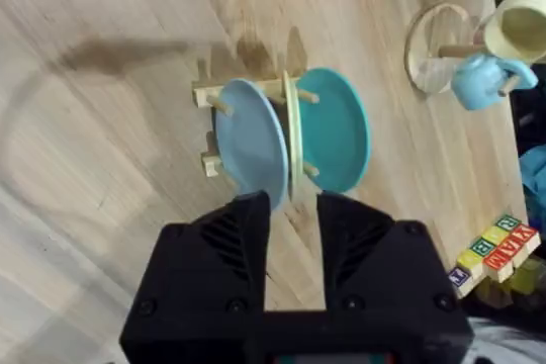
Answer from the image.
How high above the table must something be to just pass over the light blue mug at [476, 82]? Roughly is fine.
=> 0.14m.
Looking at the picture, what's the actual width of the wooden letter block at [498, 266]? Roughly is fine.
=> 0.04m.
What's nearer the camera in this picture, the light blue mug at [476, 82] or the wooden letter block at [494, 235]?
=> The light blue mug.
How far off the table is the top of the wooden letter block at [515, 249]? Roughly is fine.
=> 0.06m.
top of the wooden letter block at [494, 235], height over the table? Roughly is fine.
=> 0.02m.
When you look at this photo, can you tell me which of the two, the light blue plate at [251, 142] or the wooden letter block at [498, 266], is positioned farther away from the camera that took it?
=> The wooden letter block.
